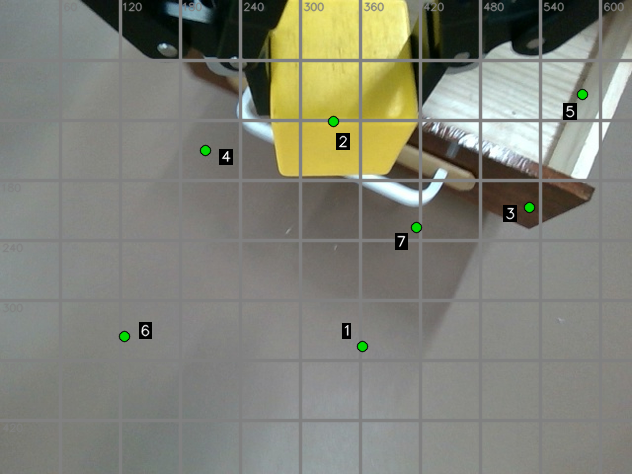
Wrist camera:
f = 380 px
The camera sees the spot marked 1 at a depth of 38.3 cm.
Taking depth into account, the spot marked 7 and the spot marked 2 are 30.7 cm apart.
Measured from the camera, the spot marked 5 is 30.1 cm away.
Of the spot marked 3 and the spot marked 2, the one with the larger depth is the spot marked 3.
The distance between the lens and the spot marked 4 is 45.5 cm.
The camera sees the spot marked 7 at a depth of 41.2 cm.
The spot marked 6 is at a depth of 40.1 cm.
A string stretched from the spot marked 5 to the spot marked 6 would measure 47.7 cm.
